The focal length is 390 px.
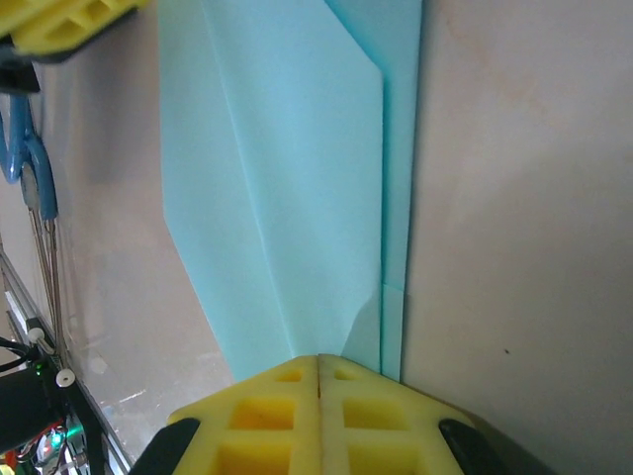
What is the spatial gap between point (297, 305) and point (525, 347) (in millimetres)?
52

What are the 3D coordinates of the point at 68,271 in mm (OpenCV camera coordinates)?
(-174, 24, 273)

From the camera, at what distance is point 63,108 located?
0.215 metres

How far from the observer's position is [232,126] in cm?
10.4

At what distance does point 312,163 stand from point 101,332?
0.217 meters

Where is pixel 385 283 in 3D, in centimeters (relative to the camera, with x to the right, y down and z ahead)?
(1.4, 0.9, 7.8)

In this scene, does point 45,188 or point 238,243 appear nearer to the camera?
point 238,243

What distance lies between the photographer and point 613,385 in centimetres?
5.4

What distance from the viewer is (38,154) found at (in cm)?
25.7

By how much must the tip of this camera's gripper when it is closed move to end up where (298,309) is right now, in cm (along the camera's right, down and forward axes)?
(-0.5, -1.6, 0.4)

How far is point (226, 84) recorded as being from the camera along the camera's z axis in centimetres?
10.2

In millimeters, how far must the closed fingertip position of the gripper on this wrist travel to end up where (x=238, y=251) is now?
43

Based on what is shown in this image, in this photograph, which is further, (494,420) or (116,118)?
(116,118)

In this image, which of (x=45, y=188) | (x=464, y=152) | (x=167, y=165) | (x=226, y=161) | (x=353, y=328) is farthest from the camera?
(x=45, y=188)

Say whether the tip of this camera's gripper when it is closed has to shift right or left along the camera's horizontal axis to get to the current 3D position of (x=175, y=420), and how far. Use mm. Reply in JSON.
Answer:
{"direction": "left", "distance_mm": 25}

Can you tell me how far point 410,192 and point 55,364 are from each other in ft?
1.295

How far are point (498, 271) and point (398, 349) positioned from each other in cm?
2.7

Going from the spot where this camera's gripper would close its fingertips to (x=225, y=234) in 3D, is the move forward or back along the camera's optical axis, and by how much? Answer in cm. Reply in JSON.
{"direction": "forward", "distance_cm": 2.3}

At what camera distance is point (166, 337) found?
16.6cm

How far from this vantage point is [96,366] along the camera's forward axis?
26.3 cm

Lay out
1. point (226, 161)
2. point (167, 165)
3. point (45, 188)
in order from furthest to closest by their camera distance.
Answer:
point (45, 188) > point (167, 165) > point (226, 161)

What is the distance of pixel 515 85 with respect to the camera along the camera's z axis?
0.184 ft

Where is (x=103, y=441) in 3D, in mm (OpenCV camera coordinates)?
(-160, 154, 291)

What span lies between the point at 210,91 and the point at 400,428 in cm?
9.7

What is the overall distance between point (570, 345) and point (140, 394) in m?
0.208

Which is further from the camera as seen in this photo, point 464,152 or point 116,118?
point 116,118

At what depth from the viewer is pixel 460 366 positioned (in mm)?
70
